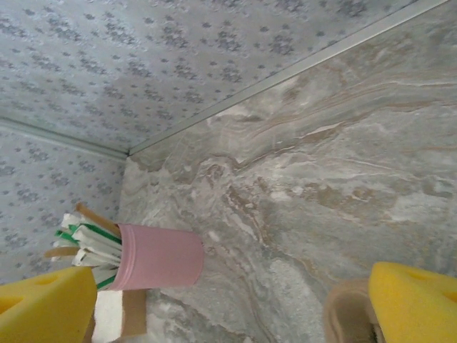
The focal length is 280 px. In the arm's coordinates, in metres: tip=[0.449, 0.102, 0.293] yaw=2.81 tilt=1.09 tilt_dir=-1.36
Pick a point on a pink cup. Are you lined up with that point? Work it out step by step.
Pink cup: pixel (161, 257)
Spot straight below the gripper: (430, 285)
Error right in the image ~ -0.345 m
Error up in the image ~ 0.054 m
Image right, in the arm's axes = (cos(yaw), sin(yaw)) = (cos(2.81), sin(2.81)) = (-0.946, 0.326)
Image up, in the arm's axes = (-sin(yaw), cos(yaw)) = (-0.326, -0.946)
Move = error right * image right + error up * image up = -0.345 * (-0.946, 0.326) + 0.054 * (-0.326, -0.946) = (0.309, -0.164) m
Target = tip + move = (0.449, 0.102) + (0.309, -0.164) = (0.758, -0.062) m
Distance to move = sqrt(0.309**2 + (-0.164)**2) = 0.350 m
Lined up (within 0.02 m)? 0.350 >= 0.02, so no
